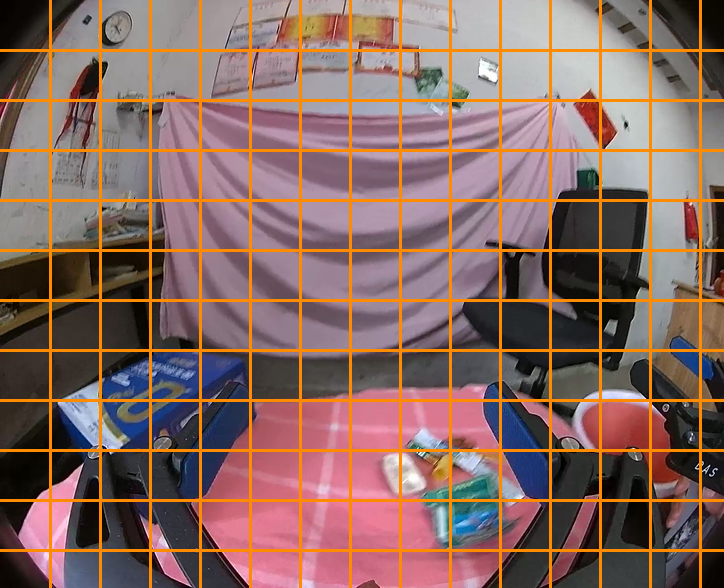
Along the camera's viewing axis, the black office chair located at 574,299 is 83.7cm out.
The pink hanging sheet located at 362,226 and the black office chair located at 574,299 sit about 86.5cm from each other.
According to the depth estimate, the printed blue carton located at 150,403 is 17.0cm from the camera.
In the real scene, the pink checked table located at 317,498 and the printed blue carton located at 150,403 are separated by 16.3cm, point to point.
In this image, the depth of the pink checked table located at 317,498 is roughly 19.1cm.
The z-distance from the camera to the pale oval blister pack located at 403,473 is 21.8cm.
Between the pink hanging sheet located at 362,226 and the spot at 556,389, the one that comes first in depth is the pink hanging sheet located at 362,226.
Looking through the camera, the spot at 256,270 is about 98.7cm away.
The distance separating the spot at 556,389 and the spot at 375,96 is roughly 167.6cm.
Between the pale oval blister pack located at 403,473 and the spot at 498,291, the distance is 99.3cm.
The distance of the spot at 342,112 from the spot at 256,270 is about 72.9cm.
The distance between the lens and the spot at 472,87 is 90.4cm.
